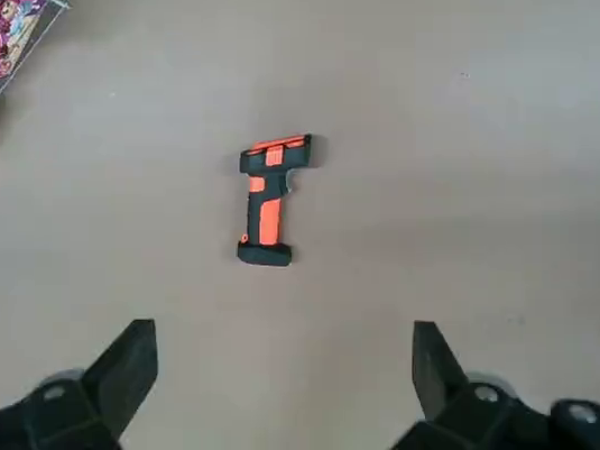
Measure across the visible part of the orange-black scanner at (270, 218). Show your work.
Physical span ≈ 18.3 cm
Edges: (268, 264), (276, 140)
Span in pixels = √((276 − 268)² + (264 − 140)²) = 124 px
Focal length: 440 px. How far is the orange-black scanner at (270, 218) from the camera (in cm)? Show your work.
Depth = focal length × physical span / span in pixels = 440 × 18.3 / 124 = 64.9 cm
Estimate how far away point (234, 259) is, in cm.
66.3
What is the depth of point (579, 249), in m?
0.666
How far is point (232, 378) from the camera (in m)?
0.685
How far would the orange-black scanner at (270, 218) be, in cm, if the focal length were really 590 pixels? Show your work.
Depth = focal length × physical span / span in pixels = 590 × 18.3 / 124 = 87.1 cm
